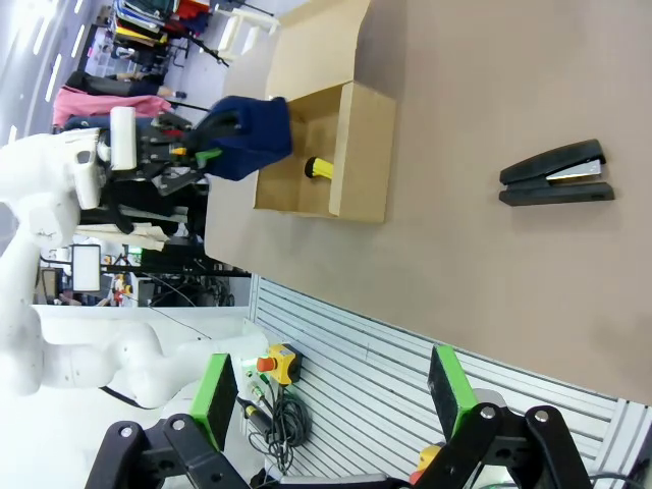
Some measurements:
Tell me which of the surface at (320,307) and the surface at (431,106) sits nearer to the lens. The surface at (431,106)
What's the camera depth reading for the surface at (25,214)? 0.406 m
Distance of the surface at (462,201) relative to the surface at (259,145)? 0.280 m
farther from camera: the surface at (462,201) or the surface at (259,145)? The surface at (259,145)
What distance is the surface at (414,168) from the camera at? 0.472 m
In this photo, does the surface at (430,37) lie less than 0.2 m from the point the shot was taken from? No
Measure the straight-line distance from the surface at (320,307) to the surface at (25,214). 0.633 m
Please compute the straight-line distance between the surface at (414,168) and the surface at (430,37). 0.196 m
